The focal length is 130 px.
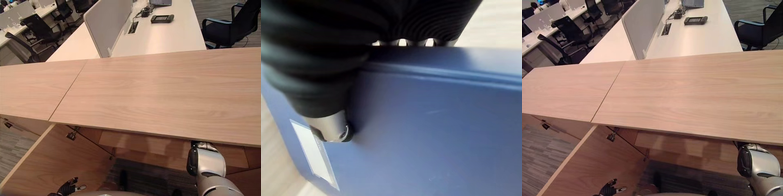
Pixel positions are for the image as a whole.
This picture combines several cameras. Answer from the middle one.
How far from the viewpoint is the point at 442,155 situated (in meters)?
0.075

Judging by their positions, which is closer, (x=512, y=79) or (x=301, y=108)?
(x=512, y=79)

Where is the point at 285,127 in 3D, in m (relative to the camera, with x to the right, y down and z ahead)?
(-0.129, 0.029, 0.167)

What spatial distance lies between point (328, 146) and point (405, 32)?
11.9 cm

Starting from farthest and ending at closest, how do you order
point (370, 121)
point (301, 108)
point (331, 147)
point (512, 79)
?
point (331, 147) > point (370, 121) > point (301, 108) > point (512, 79)

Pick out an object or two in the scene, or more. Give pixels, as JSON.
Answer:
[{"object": "blue folder", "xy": [432, 122]}]

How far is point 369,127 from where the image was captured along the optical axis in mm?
92

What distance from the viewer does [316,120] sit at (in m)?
0.076

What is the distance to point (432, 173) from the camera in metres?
0.083

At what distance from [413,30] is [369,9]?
0.032 m

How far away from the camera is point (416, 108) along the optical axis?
69 mm

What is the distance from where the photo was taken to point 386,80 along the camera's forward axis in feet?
0.228

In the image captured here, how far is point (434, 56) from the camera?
66 millimetres

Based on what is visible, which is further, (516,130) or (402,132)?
(402,132)

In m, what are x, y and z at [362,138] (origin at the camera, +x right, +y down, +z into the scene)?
(-0.017, 0.026, 0.100)

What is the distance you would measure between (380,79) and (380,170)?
0.253 ft

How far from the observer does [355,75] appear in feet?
0.237

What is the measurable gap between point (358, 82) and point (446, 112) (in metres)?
0.052
